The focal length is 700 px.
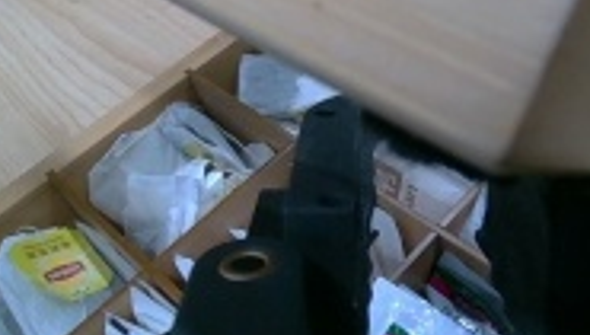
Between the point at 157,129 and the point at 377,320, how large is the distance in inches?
5.20

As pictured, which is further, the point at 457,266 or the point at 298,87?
the point at 298,87

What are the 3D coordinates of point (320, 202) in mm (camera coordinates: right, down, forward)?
(3, 4, 77)

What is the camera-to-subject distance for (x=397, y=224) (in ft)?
0.763

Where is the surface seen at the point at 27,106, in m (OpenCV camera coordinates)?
(-0.159, -0.037, 0.432)

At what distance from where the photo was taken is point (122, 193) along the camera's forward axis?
0.923 feet

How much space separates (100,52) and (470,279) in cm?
31.1

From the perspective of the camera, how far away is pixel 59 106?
42.5 cm

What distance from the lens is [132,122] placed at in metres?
0.293

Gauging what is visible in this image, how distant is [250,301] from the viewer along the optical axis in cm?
6.9

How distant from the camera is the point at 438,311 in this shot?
0.203 metres

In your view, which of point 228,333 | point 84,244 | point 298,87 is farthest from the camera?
point 298,87

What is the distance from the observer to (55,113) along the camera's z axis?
0.421 meters

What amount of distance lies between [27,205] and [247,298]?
230 millimetres

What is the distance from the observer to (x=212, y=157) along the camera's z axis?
27.5 cm

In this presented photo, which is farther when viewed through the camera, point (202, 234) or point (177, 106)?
point (177, 106)

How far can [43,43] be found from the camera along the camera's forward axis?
0.471 meters

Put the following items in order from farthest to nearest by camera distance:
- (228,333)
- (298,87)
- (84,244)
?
(298,87)
(84,244)
(228,333)

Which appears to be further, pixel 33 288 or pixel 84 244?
pixel 84 244

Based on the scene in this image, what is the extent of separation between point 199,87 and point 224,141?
0.110 ft

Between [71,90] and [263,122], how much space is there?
20.0cm

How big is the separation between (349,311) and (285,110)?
0.221m

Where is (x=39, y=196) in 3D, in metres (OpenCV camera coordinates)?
(-0.097, 0.010, 0.280)
